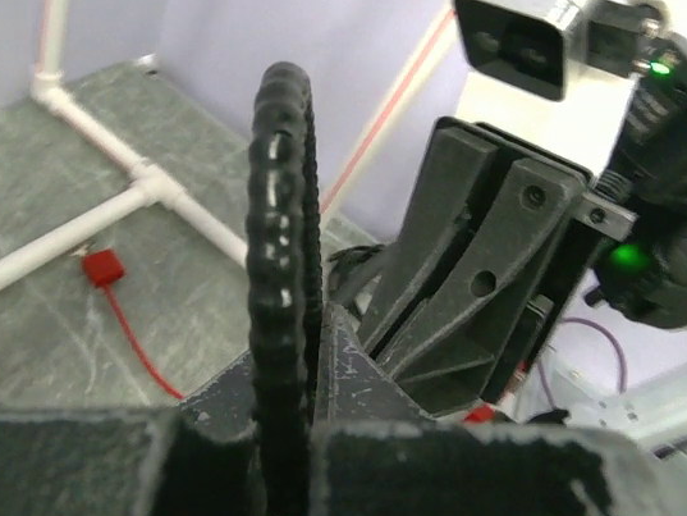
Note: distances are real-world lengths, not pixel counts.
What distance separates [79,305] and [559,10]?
0.53m

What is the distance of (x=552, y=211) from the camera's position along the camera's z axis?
0.586ft

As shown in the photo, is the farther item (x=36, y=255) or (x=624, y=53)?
(x=36, y=255)

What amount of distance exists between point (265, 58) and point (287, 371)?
804 millimetres

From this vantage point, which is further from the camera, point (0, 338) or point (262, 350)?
point (0, 338)

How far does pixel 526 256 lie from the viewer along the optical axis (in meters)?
0.18

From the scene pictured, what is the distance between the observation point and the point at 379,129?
496 millimetres

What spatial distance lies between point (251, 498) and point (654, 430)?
57.1 centimetres

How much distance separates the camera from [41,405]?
1.588ft

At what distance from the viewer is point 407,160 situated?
31.73 inches

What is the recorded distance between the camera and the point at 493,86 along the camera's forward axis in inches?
8.02

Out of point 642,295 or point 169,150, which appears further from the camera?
point 169,150

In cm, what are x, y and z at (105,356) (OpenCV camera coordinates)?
(-23.2, 9.6, 53.8)

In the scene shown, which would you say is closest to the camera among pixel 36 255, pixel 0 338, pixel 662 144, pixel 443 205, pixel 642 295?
pixel 443 205

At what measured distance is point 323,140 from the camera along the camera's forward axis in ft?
2.76

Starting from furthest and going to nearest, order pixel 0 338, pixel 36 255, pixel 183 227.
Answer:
pixel 183 227 → pixel 36 255 → pixel 0 338

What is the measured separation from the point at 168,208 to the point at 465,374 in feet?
1.79

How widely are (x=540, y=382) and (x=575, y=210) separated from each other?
697 millimetres

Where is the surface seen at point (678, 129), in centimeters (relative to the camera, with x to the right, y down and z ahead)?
(13.7, -5.2, 22.4)

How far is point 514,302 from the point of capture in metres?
0.20

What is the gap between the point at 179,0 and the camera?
807 mm

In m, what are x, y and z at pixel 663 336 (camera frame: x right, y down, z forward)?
(0.465, 0.113, 0.802)

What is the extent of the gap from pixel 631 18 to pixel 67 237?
21.99 inches
